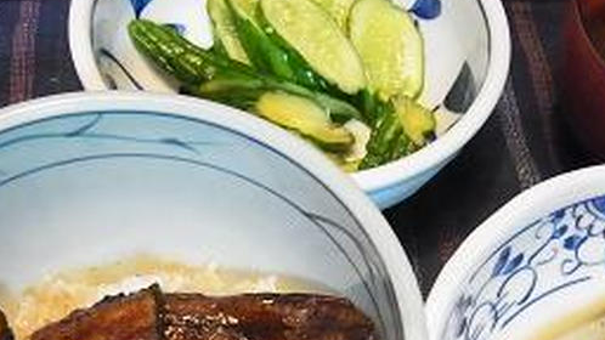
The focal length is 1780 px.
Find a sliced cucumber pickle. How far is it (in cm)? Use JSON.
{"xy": [315, 38], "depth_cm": 59.7}
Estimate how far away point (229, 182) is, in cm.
51.4
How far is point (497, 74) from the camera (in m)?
0.57
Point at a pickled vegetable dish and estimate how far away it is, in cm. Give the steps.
Position in the image: (309, 57)
Endpoints: (134, 21), (433, 113)
Apparent size = √((433 − 134)² + (113 − 21)²) = 313 px
True size ≈ 10.4 cm
Distance from the camera = focal length × true size ÷ apparent size = 1780 × 10.4 ÷ 313 = 59.1 cm
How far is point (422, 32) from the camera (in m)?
0.62
